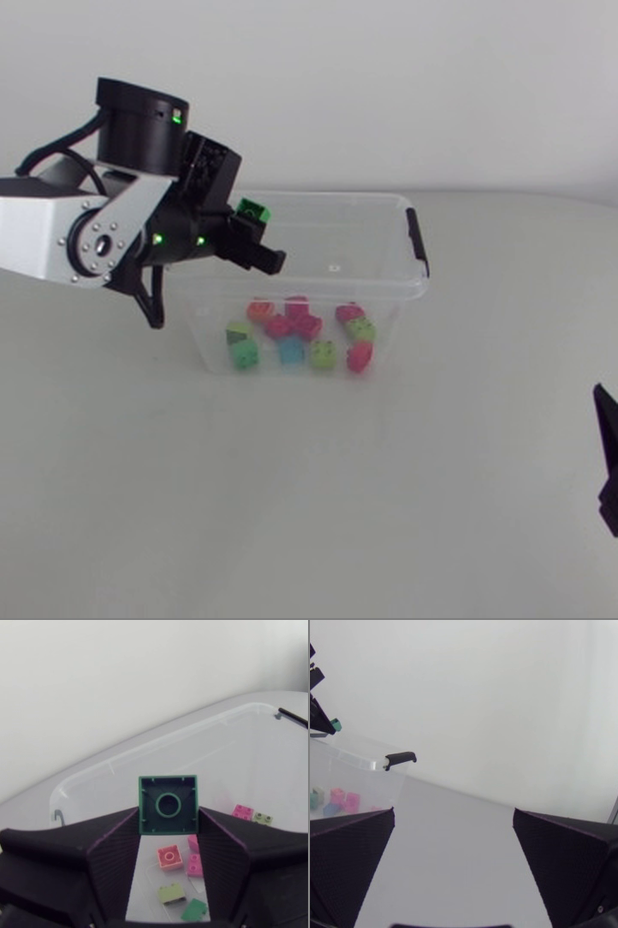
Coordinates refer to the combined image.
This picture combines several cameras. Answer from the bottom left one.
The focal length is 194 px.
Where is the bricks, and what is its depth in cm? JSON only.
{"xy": [170, 857], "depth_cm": 25.3}
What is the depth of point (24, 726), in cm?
40.1
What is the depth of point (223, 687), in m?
0.669
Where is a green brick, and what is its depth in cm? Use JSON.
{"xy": [168, 801], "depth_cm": 10.3}
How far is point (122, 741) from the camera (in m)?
0.576
